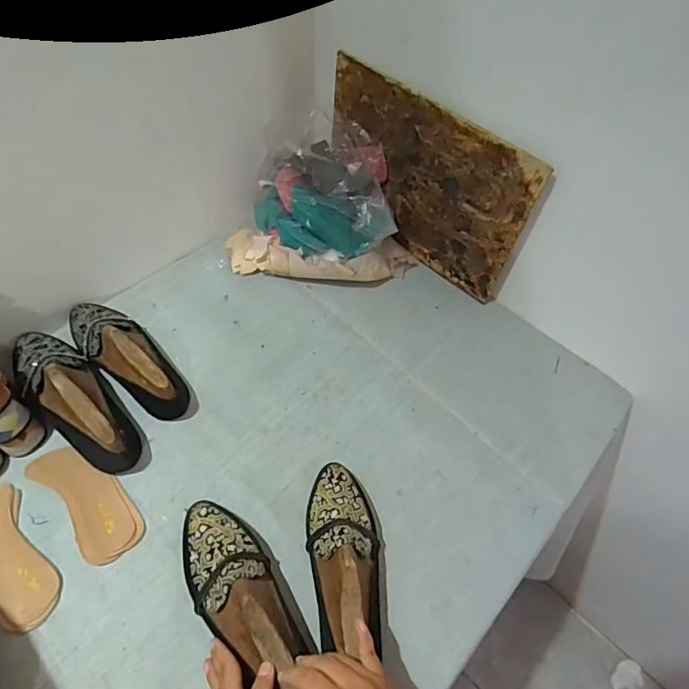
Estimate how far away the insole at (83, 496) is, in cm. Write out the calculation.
Edge pixels: (50, 451), (123, 554)
Physical size parallel to the image plane: about 15.1 cm
Apparent size = sqrt((123 - 50)^2 + (554 - 451)^2) = 126 px
Focal length: about 480 px
Distance from the camera = focal length * physical size / apparent size = 480 * 15.1 / 126 = 57.5 cm
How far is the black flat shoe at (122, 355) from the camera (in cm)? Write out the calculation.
Edge pixels: (74, 306), (189, 409)
Physical size parallel to the image plane: about 21.4 cm
Apparent size = sqrt((189 - 74)^2 + (409 - 306)^2) = 154 px
Distance from the camera = focal length * physical size / apparent size = 480 * 21.4 / 154 = 66.7 cm
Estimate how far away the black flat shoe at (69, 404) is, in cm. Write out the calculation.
Edge pixels: (14, 342), (141, 457)
Physical size parallel to the image plane: about 22.0 cm
Apparent size = sqrt((141 - 14)^2 + (457 - 342)^2) = 171 px
Distance from the camera = focal length * physical size / apparent size = 480 * 22.0 / 171 = 61.8 cm
